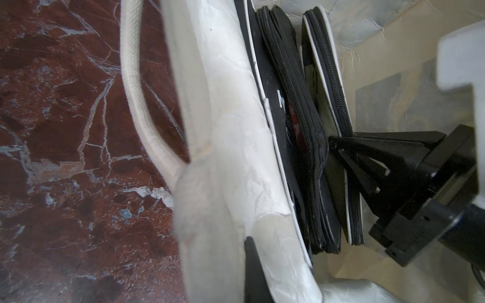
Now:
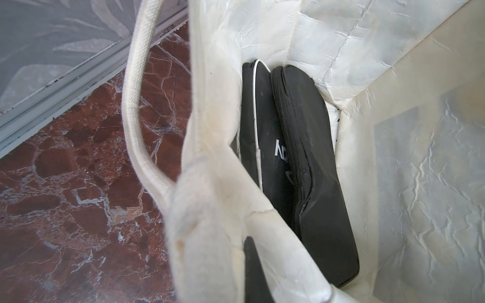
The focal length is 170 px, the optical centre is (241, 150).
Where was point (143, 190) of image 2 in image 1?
[86, 141]
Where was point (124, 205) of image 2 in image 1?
[56, 159]
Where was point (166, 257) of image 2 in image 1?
[120, 224]
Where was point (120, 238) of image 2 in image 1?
[50, 200]
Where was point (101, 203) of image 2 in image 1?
[16, 153]
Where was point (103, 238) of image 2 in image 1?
[21, 200]
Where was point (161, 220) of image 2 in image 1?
[113, 180]
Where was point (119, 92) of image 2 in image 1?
[46, 5]
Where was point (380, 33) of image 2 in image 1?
out of view
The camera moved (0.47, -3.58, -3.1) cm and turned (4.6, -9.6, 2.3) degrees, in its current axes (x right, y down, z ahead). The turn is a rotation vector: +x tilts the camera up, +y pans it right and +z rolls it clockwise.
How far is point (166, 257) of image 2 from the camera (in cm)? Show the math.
Same point in image 1: (120, 224)
Lens distortion: small, but non-square pixels can throw off triangulation
Depth by eye: about 20.0 cm
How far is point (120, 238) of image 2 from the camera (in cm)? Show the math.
Same point in image 1: (50, 200)
Lens distortion: small, but non-square pixels can throw off triangulation
Depth by eye: about 19.1 cm
